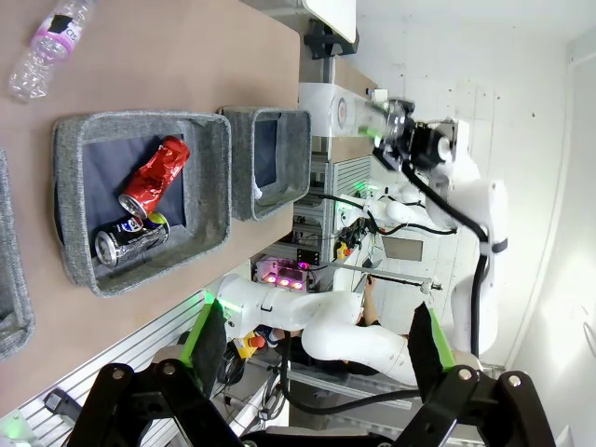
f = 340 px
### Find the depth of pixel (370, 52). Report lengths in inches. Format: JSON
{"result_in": 124.8}

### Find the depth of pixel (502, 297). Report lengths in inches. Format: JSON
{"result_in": 130.4}

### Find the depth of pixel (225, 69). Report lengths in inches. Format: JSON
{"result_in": 24.0}

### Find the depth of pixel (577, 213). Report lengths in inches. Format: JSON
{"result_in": 91.0}

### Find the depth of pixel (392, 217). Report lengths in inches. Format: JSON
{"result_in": 70.1}

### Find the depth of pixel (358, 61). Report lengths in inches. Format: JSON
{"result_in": 128.6}

